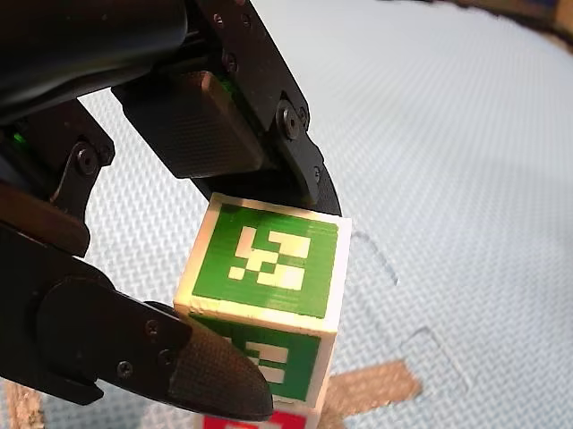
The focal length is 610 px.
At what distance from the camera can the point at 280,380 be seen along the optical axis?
0.129 m

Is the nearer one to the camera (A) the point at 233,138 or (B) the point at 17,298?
(B) the point at 17,298

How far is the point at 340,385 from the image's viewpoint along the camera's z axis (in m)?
0.191

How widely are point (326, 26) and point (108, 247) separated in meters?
0.303

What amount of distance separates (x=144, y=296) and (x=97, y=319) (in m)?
0.127

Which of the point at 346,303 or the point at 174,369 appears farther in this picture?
the point at 346,303

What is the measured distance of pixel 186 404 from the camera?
105 mm

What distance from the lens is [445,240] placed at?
0.260 meters

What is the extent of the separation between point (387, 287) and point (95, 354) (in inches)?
6.33

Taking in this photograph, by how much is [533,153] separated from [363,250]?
17.2 cm

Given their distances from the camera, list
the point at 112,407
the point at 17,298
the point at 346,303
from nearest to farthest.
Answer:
the point at 17,298
the point at 112,407
the point at 346,303

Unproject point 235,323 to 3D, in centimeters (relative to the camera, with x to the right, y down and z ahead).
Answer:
(-0.3, 1.6, 11.6)

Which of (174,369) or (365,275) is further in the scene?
(365,275)

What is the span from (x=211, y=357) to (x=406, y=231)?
173mm

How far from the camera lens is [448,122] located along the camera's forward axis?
1.157 feet

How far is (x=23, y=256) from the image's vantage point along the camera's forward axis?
0.082 m

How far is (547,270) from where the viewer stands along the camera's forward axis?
253 millimetres

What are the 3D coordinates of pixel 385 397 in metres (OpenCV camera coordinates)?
(0.044, 0.051, 0.189)

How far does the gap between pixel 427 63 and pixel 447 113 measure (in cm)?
8.2

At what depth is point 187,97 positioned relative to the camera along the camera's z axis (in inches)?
4.32

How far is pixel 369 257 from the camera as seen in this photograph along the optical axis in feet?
0.804

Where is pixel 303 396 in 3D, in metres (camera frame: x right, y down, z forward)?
(0.012, 0.035, 0.133)

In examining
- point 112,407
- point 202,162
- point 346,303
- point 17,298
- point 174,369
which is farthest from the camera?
point 346,303
